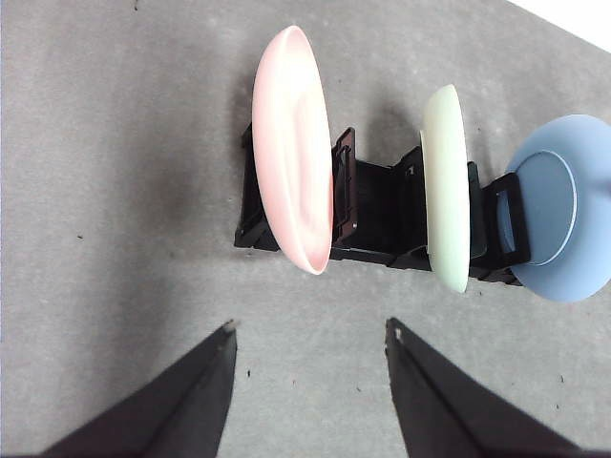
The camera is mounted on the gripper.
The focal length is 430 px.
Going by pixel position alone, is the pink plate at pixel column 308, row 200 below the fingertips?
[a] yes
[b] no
[b] no
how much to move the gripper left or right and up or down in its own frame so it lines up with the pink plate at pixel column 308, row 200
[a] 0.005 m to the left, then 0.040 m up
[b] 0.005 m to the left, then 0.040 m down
[b] 0.005 m to the left, then 0.040 m down
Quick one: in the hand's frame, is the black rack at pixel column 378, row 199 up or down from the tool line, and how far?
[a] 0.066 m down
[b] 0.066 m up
[a] 0.066 m down
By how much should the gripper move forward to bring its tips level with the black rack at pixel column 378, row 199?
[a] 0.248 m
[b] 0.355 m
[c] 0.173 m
[b] 0.355 m
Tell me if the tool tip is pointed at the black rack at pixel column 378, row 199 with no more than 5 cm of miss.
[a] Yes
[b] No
[b] No
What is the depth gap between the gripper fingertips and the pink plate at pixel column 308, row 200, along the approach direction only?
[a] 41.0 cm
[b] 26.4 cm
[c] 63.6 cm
[b] 26.4 cm
